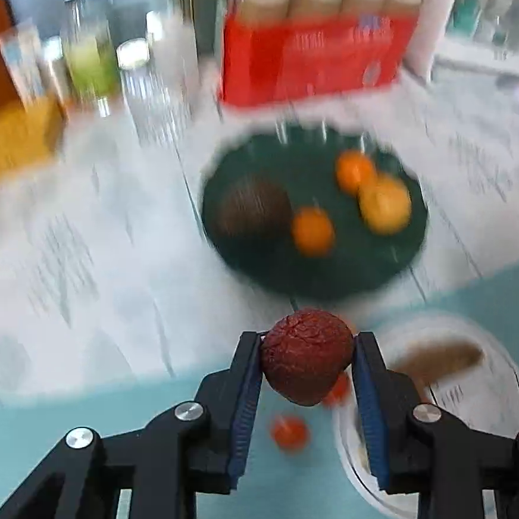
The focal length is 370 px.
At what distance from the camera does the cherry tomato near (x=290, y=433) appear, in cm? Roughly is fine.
Roughly 26 centimeters
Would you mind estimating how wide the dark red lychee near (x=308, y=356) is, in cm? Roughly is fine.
Roughly 3 centimeters
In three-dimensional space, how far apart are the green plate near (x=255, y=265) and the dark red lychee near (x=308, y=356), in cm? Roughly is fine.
Roughly 23 centimeters
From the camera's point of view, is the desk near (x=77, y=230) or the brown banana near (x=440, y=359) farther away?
The desk
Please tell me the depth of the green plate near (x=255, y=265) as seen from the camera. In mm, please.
Roughly 336 millimeters
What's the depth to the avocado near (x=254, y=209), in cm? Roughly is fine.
Roughly 33 centimeters
